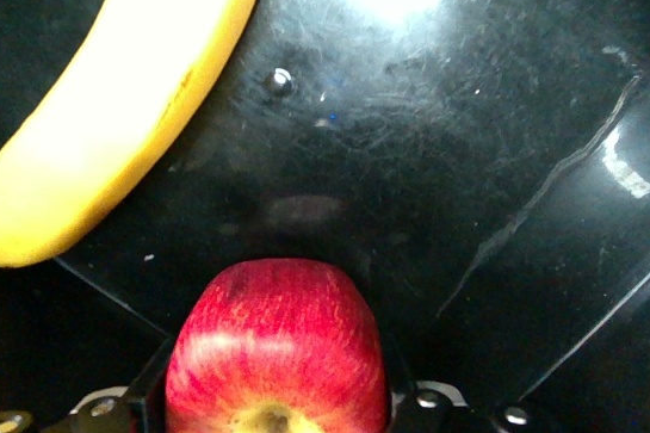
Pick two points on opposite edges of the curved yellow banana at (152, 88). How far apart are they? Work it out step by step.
Real size ≈ 3.5 cm
Opposite edges: (80, 48), (193, 111)
Size in the image = √((193 - 80)² + (111 - 48)²) = 129 px
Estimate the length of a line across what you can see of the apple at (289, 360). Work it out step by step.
Real size ≈ 5.6 cm
Opposite edges: (171, 360), (382, 360)
Size in the image = 382 - 171 = 211 px
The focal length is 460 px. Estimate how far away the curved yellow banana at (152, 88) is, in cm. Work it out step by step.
Distance = focal length × real size / size in the image = 460 × 3.5 / 129 = 12.5 cm
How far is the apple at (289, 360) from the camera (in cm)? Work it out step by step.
Distance = focal length × real size / size in the image = 460 × 5.6 / 211 = 12.2 cm
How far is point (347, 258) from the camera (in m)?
0.171
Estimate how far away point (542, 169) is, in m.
0.157
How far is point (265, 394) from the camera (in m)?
0.115
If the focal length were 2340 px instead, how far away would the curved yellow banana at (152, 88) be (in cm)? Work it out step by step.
Distance = focal length × real size / size in the image = 2340 × 3.5 / 129 = 63.5 cm
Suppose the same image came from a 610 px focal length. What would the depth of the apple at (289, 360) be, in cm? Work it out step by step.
Distance = focal length × real size / size in the image = 610 × 5.6 / 211 = 16.2 cm
